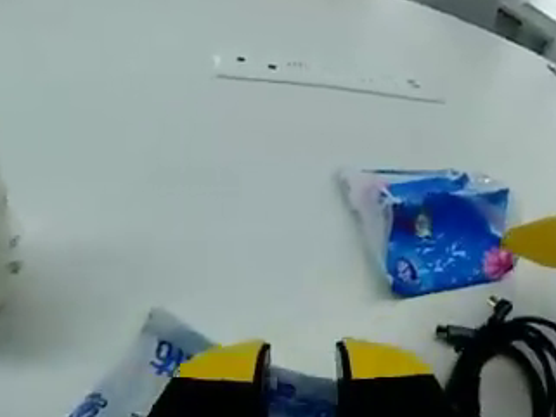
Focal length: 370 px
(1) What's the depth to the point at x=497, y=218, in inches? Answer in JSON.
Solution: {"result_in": 10.2}
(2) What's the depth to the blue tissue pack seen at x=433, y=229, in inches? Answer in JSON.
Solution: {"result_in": 9.5}
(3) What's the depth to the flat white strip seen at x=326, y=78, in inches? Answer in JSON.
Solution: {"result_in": 15.0}
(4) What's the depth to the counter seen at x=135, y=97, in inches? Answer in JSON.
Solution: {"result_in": 11.0}
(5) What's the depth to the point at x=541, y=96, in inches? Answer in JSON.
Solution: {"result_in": 25.8}
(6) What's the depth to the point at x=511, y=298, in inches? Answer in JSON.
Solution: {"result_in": 9.0}
